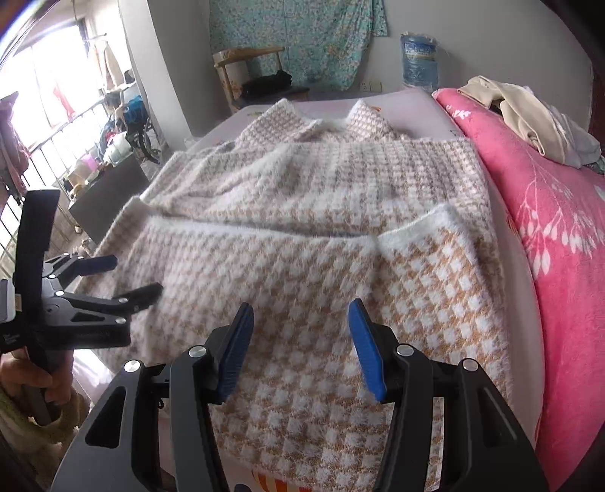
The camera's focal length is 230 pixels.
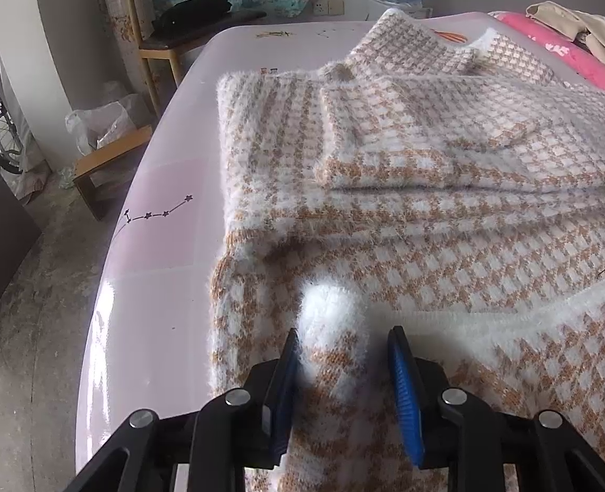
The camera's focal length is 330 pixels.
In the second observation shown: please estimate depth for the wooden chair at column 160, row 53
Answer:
87.2 centimetres
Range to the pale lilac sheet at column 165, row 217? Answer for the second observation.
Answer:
19.5 centimetres
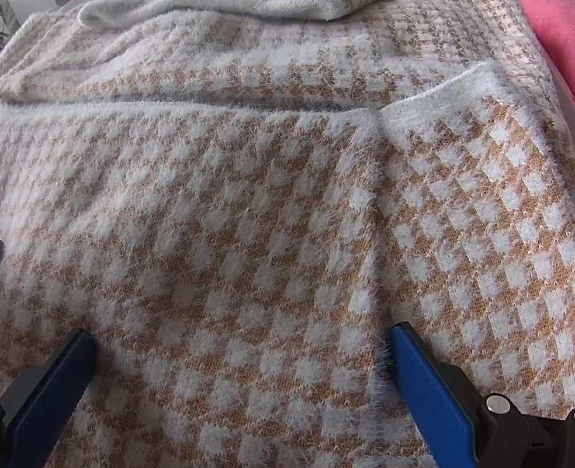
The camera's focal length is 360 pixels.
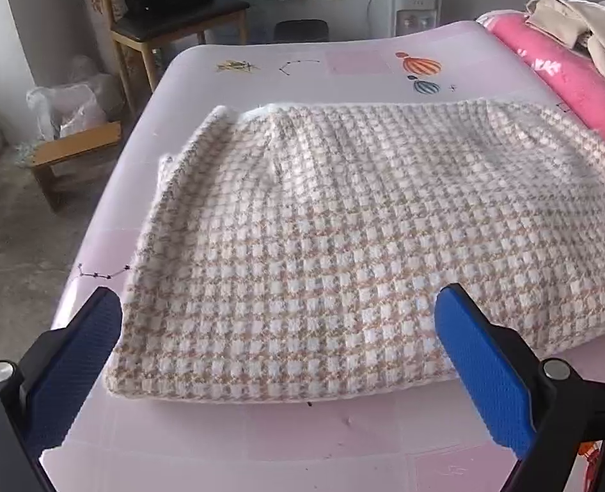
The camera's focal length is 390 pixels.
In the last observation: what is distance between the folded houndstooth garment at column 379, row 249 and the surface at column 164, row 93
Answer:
43.1 centimetres
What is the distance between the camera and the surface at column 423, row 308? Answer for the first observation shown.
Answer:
12.9 centimetres
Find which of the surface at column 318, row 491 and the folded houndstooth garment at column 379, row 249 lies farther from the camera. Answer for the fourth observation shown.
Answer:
The folded houndstooth garment at column 379, row 249
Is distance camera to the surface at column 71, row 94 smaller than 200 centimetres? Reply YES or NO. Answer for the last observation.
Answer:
YES
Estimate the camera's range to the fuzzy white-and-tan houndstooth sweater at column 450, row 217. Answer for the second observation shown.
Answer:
14.9 centimetres
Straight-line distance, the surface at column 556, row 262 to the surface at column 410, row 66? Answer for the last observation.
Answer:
44.0 centimetres
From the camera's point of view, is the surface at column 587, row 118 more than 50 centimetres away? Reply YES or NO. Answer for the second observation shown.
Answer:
NO
